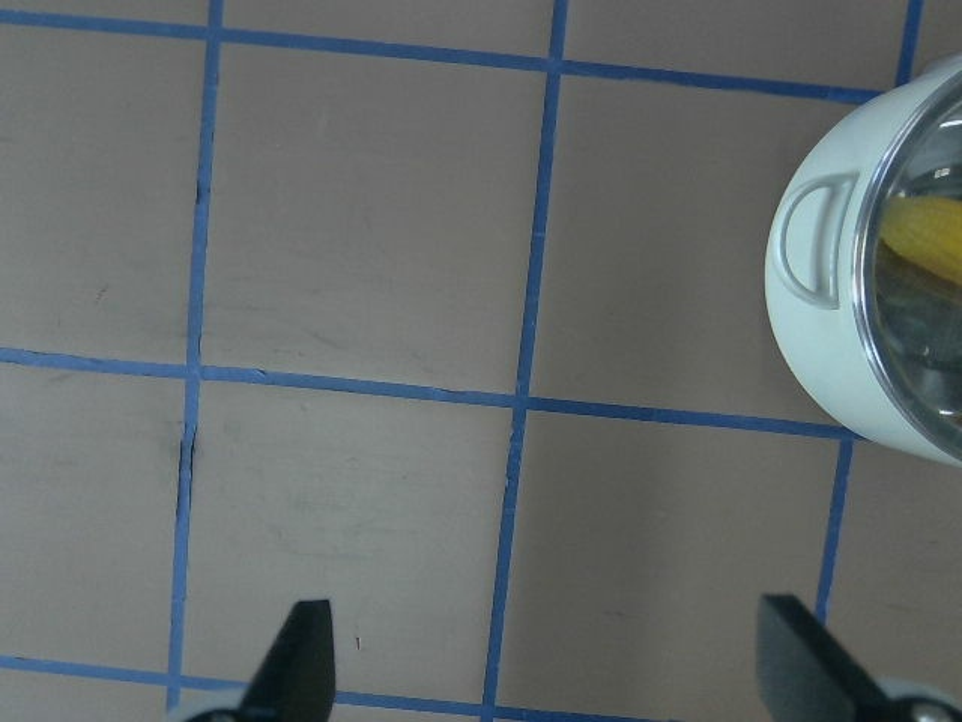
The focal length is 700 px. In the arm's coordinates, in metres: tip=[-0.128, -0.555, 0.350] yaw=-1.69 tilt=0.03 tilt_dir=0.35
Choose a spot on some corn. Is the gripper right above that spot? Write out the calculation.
Corn: at (923, 224)
Spot straight below the gripper: (509, 406)
Gap right in the image ≈ 0.242 m
Gap up in the image ≈ 0.120 m
Image right, in the arm's axes = (cos(yaw), sin(yaw)) = (cos(-1.69), sin(-1.69)) = (-0.119, -0.993)
Image up, in the arm's axes = (-sin(yaw), cos(yaw)) = (0.993, -0.119)
Move = gap right * image right + gap up * image up = 0.242 * (-0.119, -0.993) + 0.120 * (0.993, -0.119) = (0.090, -0.255) m
New position = tip + move = (-0.128, -0.555) + (0.090, -0.255) = (-0.038, -0.810) m
Distance to move = sqrt(0.090^2 + (-0.255)^2) = 0.270 m
Lined up (within 0.02 m)? 0.270 >= 0.02, so no
